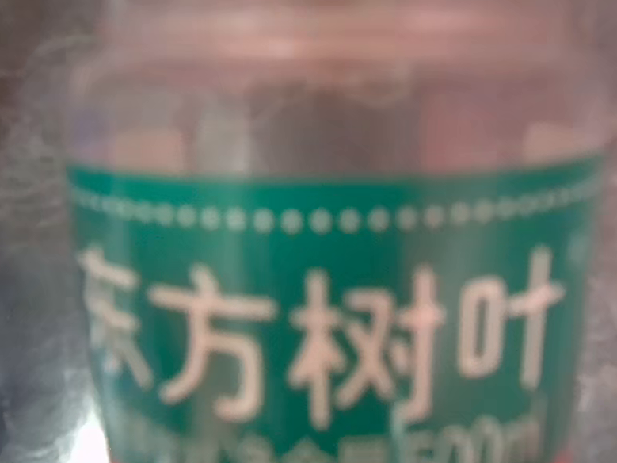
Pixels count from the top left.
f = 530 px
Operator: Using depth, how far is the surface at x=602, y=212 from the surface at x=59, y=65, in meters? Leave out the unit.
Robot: 0.078
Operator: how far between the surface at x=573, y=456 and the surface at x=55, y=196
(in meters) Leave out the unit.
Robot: 0.091
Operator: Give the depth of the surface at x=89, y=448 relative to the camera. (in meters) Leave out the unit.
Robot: 0.092
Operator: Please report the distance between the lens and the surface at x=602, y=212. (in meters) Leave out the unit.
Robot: 0.075
